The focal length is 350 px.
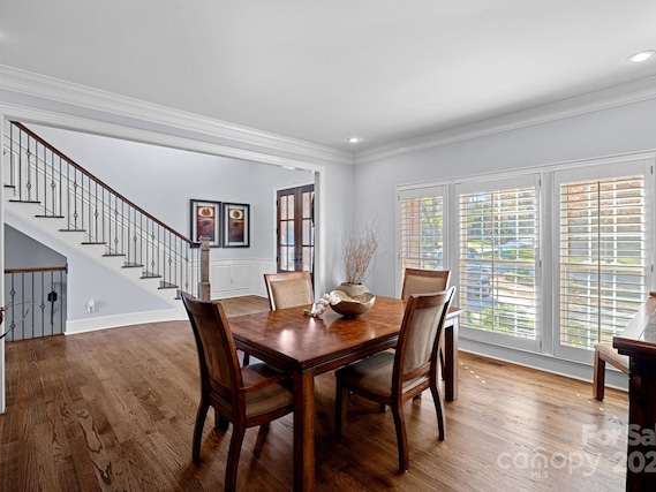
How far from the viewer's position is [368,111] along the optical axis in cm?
336

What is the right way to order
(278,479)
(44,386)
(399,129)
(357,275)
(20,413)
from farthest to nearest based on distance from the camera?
(357,275) > (399,129) > (44,386) > (20,413) > (278,479)

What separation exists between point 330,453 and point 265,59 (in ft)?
8.43

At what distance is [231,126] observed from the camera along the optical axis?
3.70 m

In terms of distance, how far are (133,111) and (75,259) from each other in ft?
9.01

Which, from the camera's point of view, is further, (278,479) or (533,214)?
(533,214)

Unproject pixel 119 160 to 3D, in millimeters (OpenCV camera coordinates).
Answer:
(-3657, -1497, 6141)

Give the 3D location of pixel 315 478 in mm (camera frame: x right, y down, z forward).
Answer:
(-66, 1222, 1826)

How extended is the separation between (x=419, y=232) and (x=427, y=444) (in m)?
2.54

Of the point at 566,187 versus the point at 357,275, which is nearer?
the point at 566,187

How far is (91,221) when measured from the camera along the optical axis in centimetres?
558

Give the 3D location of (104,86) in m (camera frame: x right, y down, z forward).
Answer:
(-1.79, -1.27, 2.80)

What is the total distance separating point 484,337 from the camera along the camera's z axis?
3.62 m

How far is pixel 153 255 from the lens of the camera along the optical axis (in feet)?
20.7

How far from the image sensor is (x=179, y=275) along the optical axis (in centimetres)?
656

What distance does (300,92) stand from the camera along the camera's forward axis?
9.63 ft

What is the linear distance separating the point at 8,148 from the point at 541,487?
6.64 meters

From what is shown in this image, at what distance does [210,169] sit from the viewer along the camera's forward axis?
23.8ft

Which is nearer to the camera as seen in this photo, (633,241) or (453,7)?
(453,7)

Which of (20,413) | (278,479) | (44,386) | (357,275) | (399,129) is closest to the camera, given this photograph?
(278,479)

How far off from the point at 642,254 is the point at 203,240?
5265 mm

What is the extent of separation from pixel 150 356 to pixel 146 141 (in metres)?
2.24

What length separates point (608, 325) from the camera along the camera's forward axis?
2.85 meters
